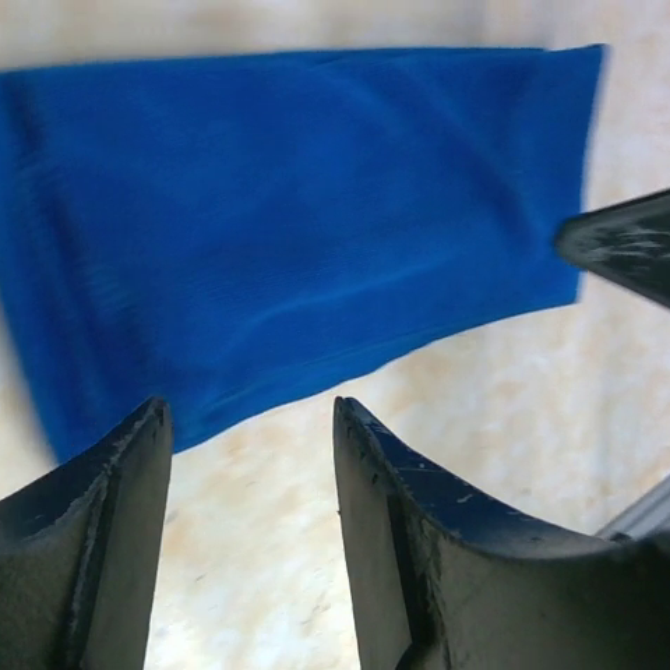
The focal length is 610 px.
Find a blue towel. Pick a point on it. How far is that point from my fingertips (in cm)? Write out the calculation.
Where the fingertips would meet: at (251, 413), depth ≈ 14.9 cm
Blue towel: at (272, 215), depth ≈ 25.7 cm
Ahead = object depth − fingertip depth = 25.7 − 14.9 = 10.8 cm
Right of the fingertips ≈ 0.9 cm
Down from the fingertips ≈ -7.0 cm
Straight-line distance = √(ahead² + right² + down²) = √(10.8² + 0.9² + (-7.0)²) = 12.9 cm
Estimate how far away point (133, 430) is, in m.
0.117
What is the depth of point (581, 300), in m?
0.418
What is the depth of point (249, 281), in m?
0.256
